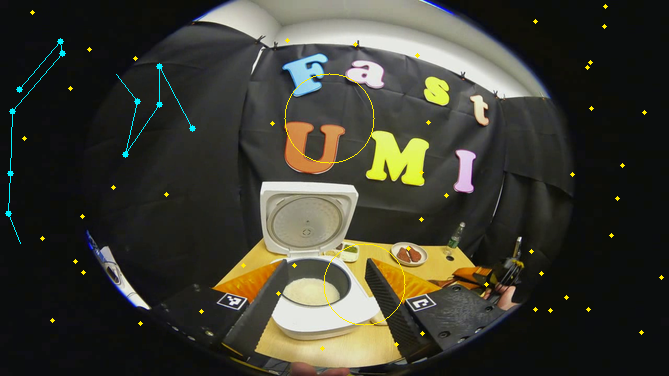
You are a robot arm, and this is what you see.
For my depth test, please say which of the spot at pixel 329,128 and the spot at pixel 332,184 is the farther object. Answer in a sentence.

I'd go with the spot at pixel 329,128.

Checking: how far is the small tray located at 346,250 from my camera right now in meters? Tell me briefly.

Depth: 0.707 meters.

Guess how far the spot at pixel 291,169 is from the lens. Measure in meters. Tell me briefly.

About 0.818 meters.

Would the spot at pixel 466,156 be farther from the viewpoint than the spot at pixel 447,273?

Yes.

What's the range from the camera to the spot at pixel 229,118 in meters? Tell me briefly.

Maybe 0.629 meters.

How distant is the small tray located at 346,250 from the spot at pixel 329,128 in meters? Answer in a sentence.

I'd say 0.668 meters.

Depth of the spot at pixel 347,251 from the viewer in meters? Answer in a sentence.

It's 0.699 meters away.

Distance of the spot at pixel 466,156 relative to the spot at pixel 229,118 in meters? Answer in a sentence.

My estimate is 1.311 meters.

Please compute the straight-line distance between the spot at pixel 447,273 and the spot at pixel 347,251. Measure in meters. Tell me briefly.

Just about 0.483 meters.

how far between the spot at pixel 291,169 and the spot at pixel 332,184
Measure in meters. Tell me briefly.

Roughly 0.493 meters.

